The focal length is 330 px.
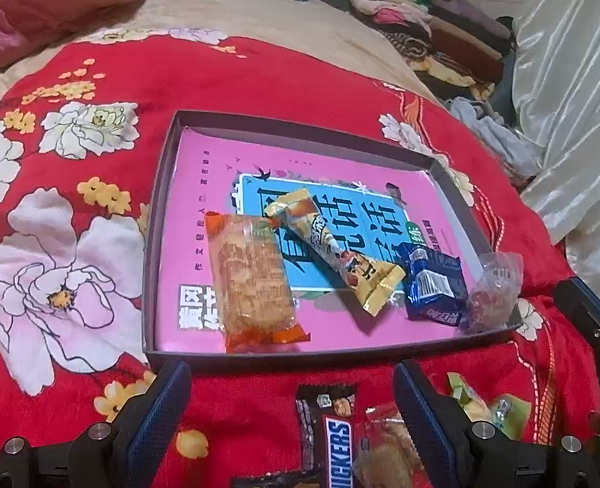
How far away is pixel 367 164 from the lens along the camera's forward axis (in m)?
0.351

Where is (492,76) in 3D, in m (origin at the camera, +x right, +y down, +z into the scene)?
(1.073, -0.976, 1.439)

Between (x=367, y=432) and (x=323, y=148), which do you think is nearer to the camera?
(x=367, y=432)

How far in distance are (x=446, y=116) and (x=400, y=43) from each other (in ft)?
3.289

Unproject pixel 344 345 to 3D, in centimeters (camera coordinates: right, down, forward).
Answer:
(3.0, 6.7, 20.7)

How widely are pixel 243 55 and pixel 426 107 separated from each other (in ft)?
1.225

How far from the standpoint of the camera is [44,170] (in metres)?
0.193

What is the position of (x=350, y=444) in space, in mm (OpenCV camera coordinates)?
(29, 112, 158)

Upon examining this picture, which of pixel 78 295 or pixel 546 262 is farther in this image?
pixel 546 262

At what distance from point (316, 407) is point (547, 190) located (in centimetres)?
154.2

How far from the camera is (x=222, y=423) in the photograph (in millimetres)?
148

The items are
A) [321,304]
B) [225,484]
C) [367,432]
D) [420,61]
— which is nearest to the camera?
[225,484]

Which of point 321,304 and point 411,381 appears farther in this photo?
point 321,304

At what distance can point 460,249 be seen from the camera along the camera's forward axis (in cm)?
31.5

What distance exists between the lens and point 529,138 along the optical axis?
4.425 ft

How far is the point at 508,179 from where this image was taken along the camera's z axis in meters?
0.506

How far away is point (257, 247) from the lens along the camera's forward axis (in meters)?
0.205

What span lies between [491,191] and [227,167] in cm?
38.8

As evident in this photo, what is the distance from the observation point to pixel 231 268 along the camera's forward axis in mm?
186

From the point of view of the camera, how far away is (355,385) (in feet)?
0.591

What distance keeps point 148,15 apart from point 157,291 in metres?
0.765

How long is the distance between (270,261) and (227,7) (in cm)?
95.1

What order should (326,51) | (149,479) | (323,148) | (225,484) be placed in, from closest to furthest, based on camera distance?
1. (149,479)
2. (225,484)
3. (323,148)
4. (326,51)
